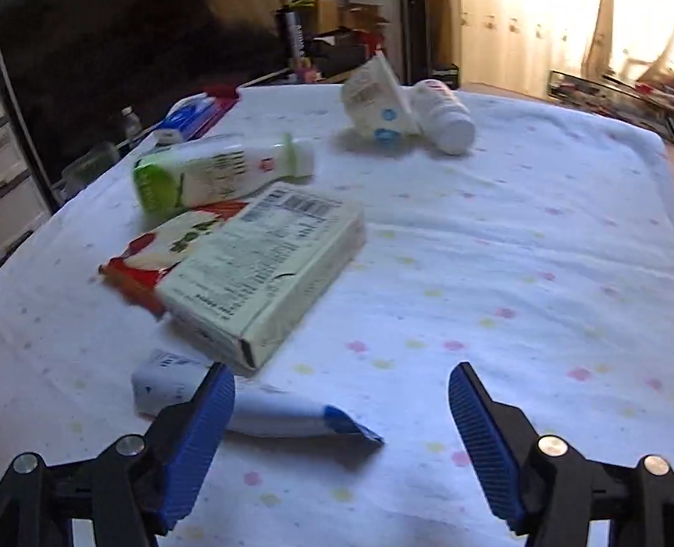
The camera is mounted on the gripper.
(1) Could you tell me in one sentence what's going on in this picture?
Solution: Two dark gripper fingers reach over a table with a spotted white cloth, where a tube, a box, a red packet, bottles and a cup are lying.
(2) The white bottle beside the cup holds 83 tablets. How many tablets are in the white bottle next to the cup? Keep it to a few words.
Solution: 83 tablets
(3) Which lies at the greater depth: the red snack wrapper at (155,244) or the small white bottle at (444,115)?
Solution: The small white bottle
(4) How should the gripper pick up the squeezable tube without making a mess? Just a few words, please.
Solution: Grip gently, without squeezing hard
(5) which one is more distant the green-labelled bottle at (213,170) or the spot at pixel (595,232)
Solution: The green-labelled bottle at (213,170)
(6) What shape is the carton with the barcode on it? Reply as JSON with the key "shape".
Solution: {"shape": "rectangular box"}
